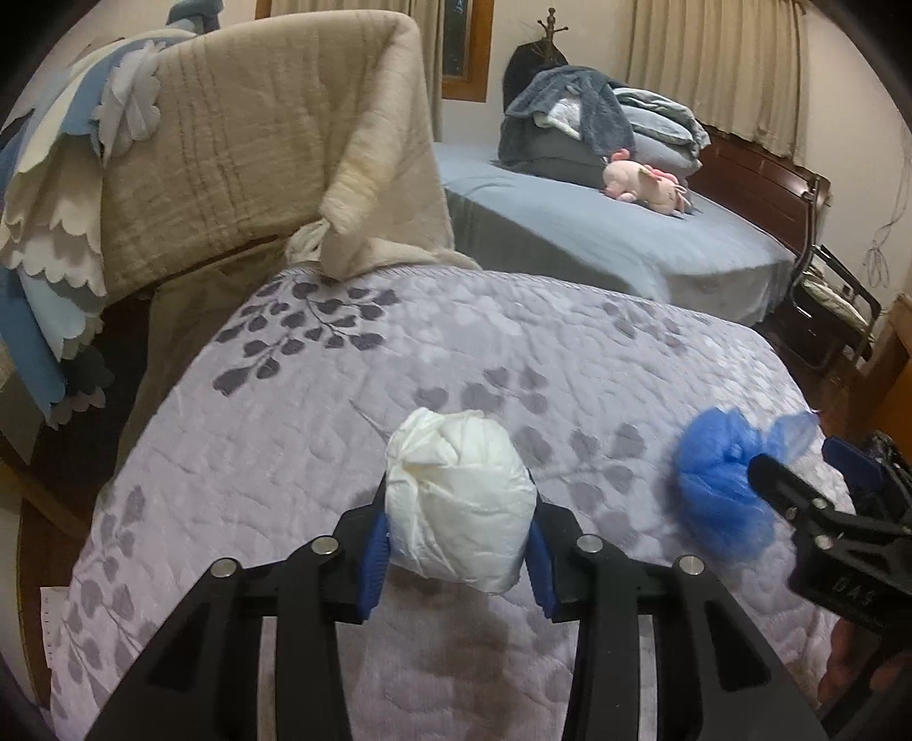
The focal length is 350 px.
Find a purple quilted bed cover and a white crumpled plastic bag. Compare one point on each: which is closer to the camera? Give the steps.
Purple quilted bed cover: at (342, 411), depth ≈ 19.5 cm
White crumpled plastic bag: at (459, 502), depth ≈ 9.1 cm
Depths: 9.1 < 19.5
Closer: white crumpled plastic bag
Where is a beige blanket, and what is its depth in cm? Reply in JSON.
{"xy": [257, 149], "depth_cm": 24.9}
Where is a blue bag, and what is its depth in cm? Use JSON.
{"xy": [724, 479], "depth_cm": 13.3}
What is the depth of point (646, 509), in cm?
16.0
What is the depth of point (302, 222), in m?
0.341
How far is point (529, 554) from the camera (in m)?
0.092
